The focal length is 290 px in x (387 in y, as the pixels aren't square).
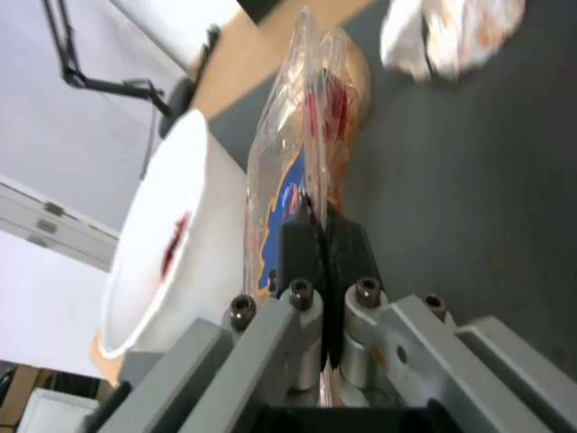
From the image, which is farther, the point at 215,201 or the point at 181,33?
the point at 181,33

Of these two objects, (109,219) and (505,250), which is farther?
(109,219)

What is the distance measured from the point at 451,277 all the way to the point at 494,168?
6.1 cm

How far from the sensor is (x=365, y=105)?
267 millimetres

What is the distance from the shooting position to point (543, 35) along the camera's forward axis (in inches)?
7.68

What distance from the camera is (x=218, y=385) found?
0.063m

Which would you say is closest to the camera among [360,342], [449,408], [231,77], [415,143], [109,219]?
[449,408]

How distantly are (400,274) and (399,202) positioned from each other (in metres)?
0.045

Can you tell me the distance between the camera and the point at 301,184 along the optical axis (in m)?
0.143

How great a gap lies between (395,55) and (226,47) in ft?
1.884

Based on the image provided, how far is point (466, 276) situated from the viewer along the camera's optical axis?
0.600 feet

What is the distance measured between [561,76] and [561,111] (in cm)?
1.9

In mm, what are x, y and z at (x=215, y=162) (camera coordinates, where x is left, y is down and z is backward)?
(75, -41, -301)

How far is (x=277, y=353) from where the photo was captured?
2.87 inches

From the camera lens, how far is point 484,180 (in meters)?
0.193

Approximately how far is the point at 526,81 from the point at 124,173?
120.5cm

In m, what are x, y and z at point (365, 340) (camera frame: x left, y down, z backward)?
(-0.023, 0.028, -0.088)

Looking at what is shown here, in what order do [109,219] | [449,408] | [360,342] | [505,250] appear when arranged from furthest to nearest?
[109,219]
[505,250]
[360,342]
[449,408]

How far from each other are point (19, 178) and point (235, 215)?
960mm

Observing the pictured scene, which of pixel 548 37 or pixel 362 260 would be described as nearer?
pixel 362 260

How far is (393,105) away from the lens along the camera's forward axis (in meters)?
0.266

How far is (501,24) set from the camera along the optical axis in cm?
19.9

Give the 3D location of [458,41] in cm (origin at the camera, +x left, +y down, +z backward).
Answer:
(-11.6, -8.9, -19.9)
